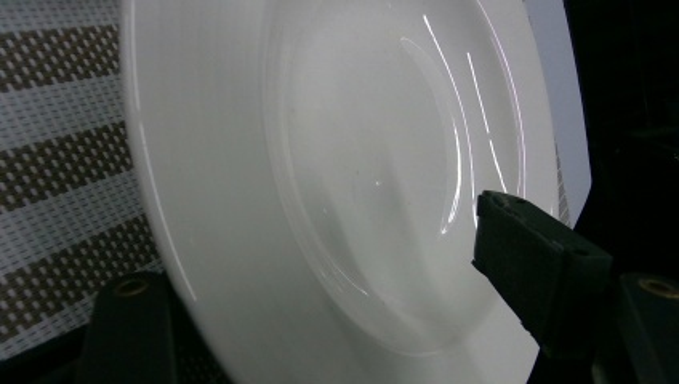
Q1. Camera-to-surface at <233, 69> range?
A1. In camera coordinates, the surface at <233, 69> has a depth of 0.072 meters.

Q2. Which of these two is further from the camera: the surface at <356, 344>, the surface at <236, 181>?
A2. Of the surface at <356, 344> and the surface at <236, 181>, the one with the larger depth is the surface at <356, 344>.

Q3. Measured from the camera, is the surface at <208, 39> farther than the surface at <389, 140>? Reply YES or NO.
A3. NO

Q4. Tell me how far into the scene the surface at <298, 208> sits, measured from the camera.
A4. Seen from the camera, the surface at <298, 208> lies at a depth of 0.105 meters.

